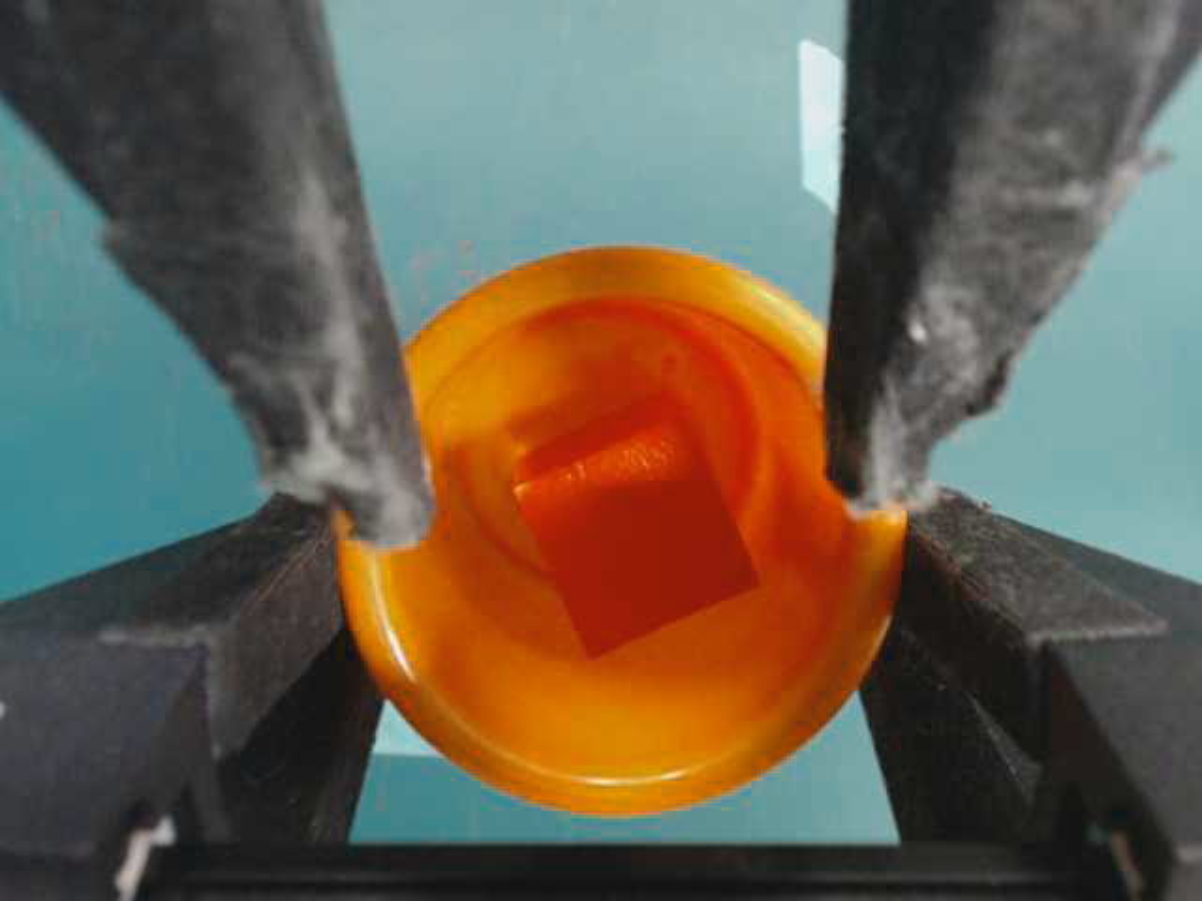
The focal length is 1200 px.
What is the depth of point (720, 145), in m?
0.26
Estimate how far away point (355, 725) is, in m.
0.14
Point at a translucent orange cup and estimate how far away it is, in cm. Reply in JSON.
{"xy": [620, 751], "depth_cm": 11.9}
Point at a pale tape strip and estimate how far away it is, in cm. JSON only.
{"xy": [819, 122], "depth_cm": 26.4}
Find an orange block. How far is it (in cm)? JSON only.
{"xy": [635, 535], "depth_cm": 11.4}
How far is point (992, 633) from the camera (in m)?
0.10
